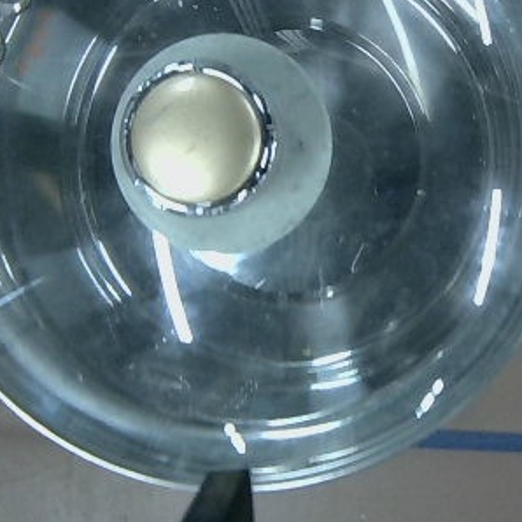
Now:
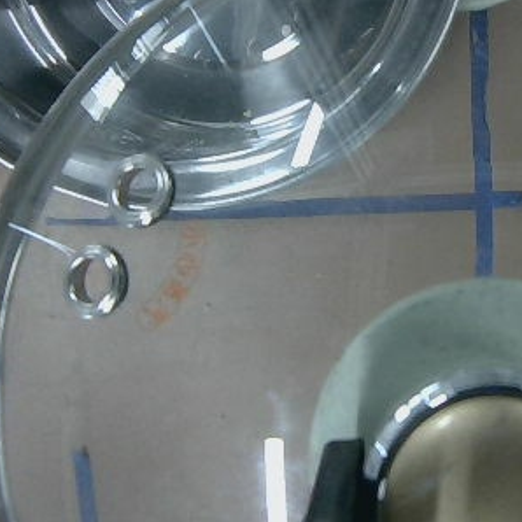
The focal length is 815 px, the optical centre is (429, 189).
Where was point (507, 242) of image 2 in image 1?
out of view
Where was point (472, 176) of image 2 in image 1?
out of view
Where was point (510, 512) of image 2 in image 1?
out of view
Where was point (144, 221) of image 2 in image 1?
moved
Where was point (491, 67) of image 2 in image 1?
out of view
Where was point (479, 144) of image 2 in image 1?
out of view
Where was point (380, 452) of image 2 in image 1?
moved
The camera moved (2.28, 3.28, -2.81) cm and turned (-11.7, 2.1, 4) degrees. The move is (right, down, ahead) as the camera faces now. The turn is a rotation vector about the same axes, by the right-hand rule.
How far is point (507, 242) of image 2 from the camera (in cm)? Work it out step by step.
Same point in image 1: out of view, so can't triangulate
Depth by eye ≈ 47.1 cm
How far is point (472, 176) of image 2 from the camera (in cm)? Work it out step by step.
Same point in image 1: out of view, so can't triangulate
Depth by eye ≈ 46.3 cm
